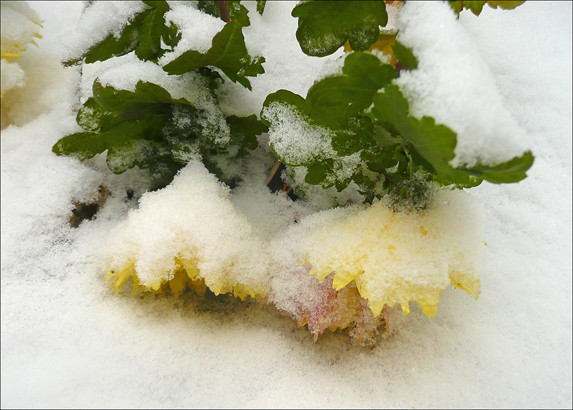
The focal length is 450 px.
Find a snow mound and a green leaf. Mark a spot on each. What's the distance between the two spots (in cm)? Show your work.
Snow mound: pixel (190, 239), depth ≈ 16.9 cm
Green leaf: pixel (221, 57), depth ≈ 16.8 cm
Gap across the image ≈ 6.9 cm
Depth gap = 16.9 − 16.8 = 0.1 cm
Distance = √(gap across the image² + depth gap²) = √(6.9² + 0.1²) = 6.9 cm
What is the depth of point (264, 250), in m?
0.187
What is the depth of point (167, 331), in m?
0.176
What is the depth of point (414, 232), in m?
0.148
